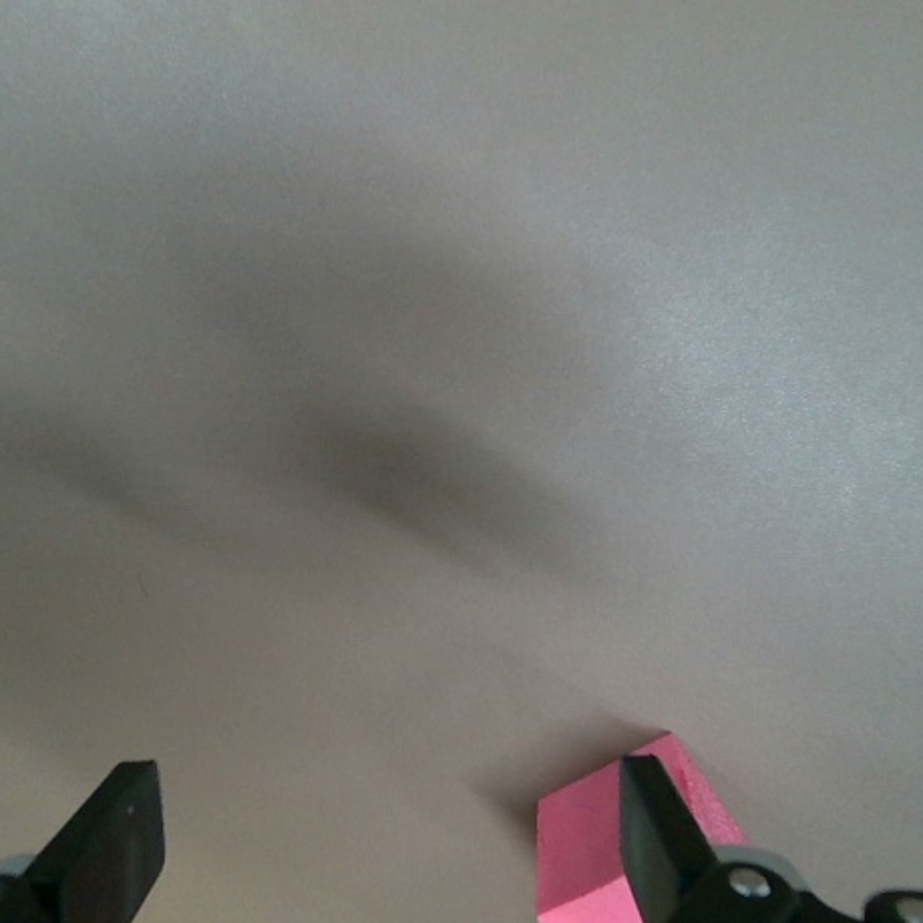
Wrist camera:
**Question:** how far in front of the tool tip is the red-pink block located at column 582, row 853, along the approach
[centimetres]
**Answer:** 8.4 cm in the pointing direction.

